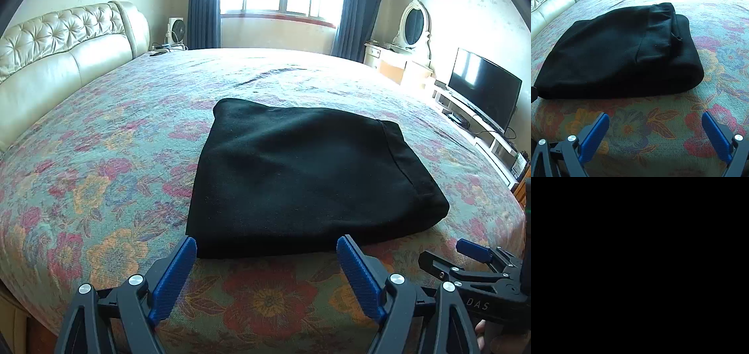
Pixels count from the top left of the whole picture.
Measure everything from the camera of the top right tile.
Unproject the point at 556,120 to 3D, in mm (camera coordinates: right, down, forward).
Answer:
(-146, 58, 166)

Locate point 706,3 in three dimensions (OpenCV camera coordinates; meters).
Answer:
(0.246, -0.328, 0.324)

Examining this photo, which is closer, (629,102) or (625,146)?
(625,146)

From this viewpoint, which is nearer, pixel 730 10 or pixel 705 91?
pixel 705 91

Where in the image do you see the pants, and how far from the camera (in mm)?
(620, 51), 159 mm

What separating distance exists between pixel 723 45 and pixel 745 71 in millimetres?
74

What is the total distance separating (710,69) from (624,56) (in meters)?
0.128

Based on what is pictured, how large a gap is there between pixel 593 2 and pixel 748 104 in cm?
108.0

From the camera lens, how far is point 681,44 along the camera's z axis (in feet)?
0.454

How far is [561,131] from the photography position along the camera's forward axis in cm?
15.5

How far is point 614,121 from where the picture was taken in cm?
14.7

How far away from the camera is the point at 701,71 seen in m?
0.125

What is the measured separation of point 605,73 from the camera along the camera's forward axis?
14.4 centimetres

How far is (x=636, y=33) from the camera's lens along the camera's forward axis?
0.578ft

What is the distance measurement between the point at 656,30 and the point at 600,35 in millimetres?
105

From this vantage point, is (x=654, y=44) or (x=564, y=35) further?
(x=564, y=35)

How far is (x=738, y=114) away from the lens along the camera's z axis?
110mm

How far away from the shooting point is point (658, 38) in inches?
5.69
